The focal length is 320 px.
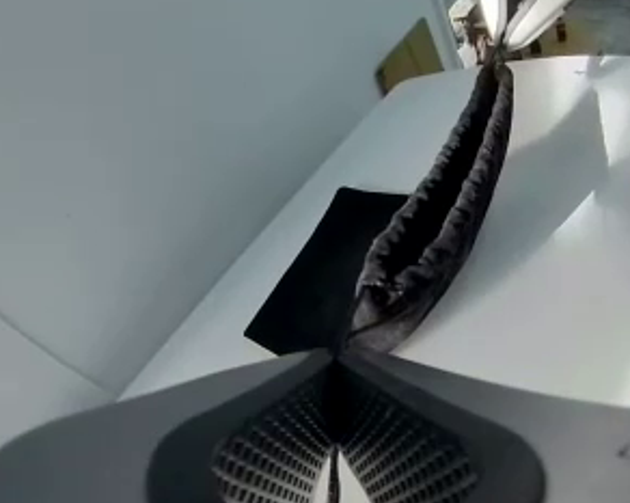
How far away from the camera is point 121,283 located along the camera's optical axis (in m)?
0.486

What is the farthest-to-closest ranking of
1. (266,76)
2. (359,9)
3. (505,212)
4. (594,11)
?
(594,11), (359,9), (266,76), (505,212)

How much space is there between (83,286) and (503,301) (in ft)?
1.789

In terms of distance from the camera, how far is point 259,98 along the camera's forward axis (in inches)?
24.51

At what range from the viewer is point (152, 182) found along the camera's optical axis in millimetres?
495

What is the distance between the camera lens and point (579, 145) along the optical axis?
0.324 metres

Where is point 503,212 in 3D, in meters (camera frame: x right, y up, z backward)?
(0.211, 0.037, -0.328)

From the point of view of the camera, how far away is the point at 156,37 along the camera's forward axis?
442mm

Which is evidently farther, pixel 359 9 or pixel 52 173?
pixel 359 9

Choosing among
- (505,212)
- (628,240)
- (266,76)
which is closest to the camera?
(628,240)

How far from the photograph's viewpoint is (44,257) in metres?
0.395

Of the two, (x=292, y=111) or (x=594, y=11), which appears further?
(x=594, y=11)

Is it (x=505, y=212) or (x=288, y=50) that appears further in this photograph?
(x=288, y=50)

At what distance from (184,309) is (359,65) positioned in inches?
31.80

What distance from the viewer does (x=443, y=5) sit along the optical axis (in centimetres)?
127.7

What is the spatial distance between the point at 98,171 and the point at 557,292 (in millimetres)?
593

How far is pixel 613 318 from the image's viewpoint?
213mm

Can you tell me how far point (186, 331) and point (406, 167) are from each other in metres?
0.411

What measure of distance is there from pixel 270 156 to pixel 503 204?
0.482 m

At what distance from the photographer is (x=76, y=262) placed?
429 mm

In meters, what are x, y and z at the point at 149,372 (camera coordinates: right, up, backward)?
(-0.238, -0.183, -0.448)

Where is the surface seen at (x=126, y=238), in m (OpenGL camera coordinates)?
(-0.300, 0.012, -0.480)

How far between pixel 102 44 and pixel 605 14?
12.832 feet
